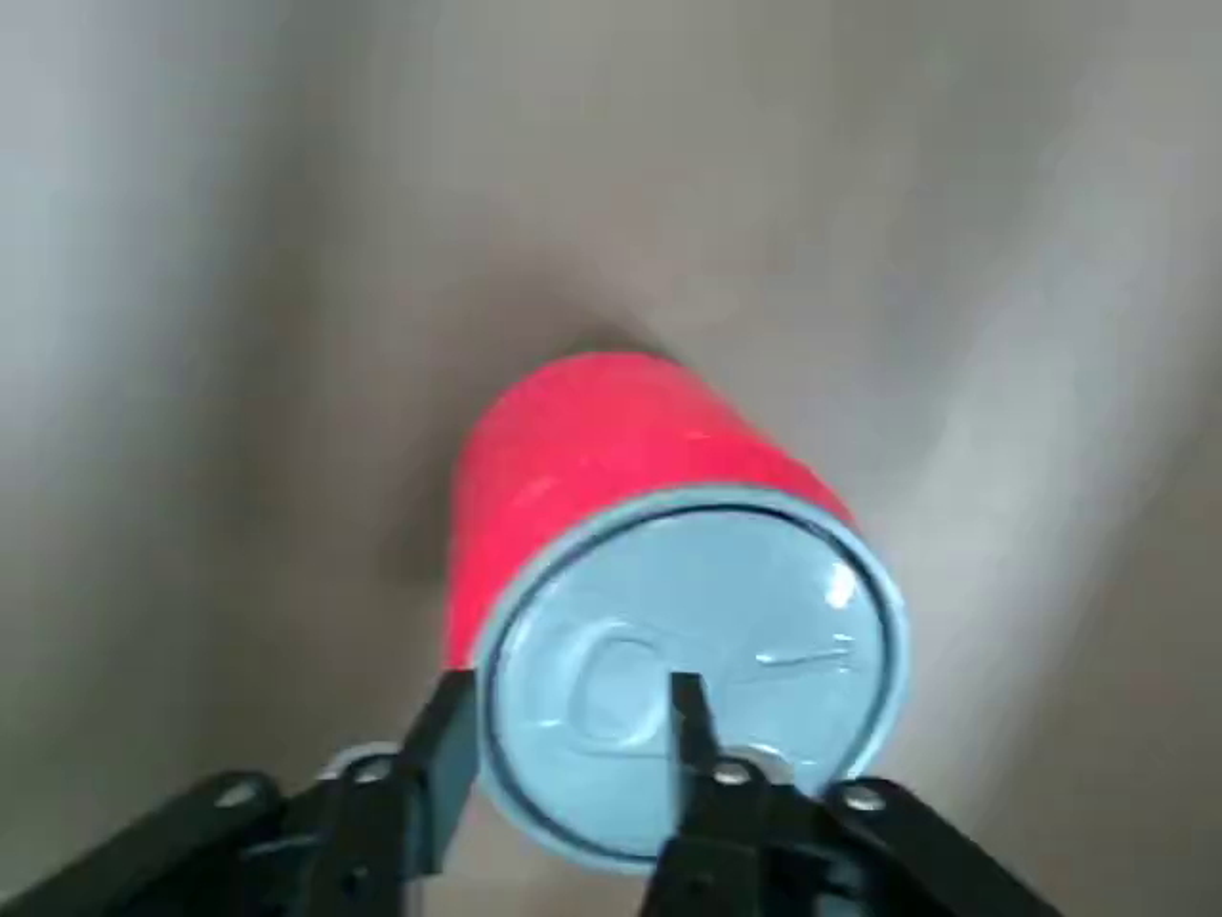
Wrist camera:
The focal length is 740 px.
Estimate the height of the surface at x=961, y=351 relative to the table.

0.0 centimeters

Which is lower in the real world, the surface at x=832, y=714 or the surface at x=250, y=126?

the surface at x=250, y=126

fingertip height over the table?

29.2 centimeters

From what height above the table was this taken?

42.4 centimeters

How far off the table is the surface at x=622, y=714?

20.7 centimeters

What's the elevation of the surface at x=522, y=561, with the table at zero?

19.6 centimeters

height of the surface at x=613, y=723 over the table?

20.7 centimeters

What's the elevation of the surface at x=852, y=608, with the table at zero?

20.6 centimeters

